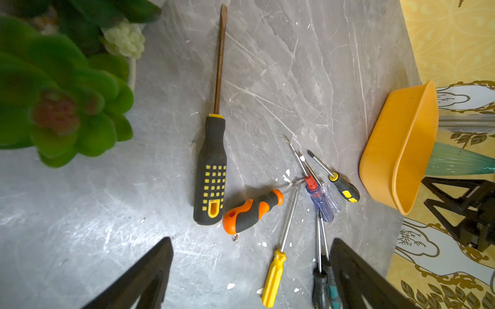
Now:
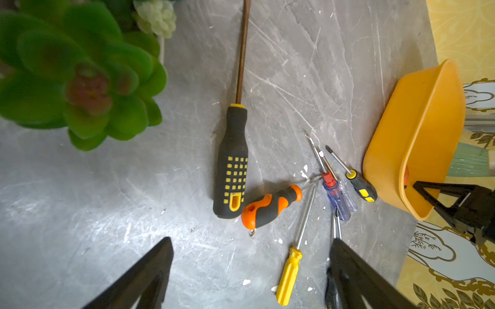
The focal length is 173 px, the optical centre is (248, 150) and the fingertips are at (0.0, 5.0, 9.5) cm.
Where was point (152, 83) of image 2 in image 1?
[120, 102]
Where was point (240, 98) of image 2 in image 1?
[218, 108]
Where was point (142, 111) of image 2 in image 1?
[110, 129]
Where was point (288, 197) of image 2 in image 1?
[269, 201]
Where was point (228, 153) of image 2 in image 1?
[206, 162]
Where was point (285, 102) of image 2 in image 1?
[264, 109]
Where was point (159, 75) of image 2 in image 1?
[127, 94]
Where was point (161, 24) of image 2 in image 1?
[128, 46]
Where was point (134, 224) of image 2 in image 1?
[114, 233]
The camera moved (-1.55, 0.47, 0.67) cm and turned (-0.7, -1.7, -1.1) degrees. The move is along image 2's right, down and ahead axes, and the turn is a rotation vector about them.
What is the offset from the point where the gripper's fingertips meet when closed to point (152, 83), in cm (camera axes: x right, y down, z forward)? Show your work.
In image 1: (120, 102)
Lens distortion: small
Corrected for the turn = (120, 102) rotated by (0.7, 1.7, 1.1) degrees = (128, 98)
Parallax in x = 128 - 152 = -24 px
Pixels from centre = 128 - 248 = -120 px
Depth = (focal length * move right - pixels from centre * move ahead) / parallax = (173 * (-1.55) - (-120) * 0.67) / (-24) = (-268.15 - (-80.4)) / (-24) = -187.75 / (-24) = 7.8 cm
Right of the camera ≈ -4.4 cm
Down from the camera ≈ -2.8 cm
Offset = (right, down, depth) - fingertips = (-4.4, -2.8, 7.8) - (0.0, 5.0, 9.5) = (-4.4, -7.8, -1.7) cm
Between the fingers? no
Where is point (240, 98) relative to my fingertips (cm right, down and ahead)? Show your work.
In image 1: (218, 108)
Lens distortion: small
Corrected for the turn = (218, 108) rotated by (0.7, 1.7, 1.1) degrees = (224, 105)
Parallax in x = 224 - 240 = -16 px
Pixels from centre = 224 - 248 = -24 px
Depth = (focal length * move right - pixels from centre * move ahead) / parallax = (173 * (-1.55) - (-24) * 0.67) / (-16) = (-268.15 - (-16.08)) / (-16) = -252.07 / (-16) = 15.8 cm
Right of the camera ≈ -0.8 cm
Down from the camera ≈ -4.4 cm
Offset = (right, down, depth) - fingertips = (-0.8, -4.4, 15.8) - (0.0, 5.0, 9.5) = (-0.8, -9.4, 6.3) cm
Between the fingers? no
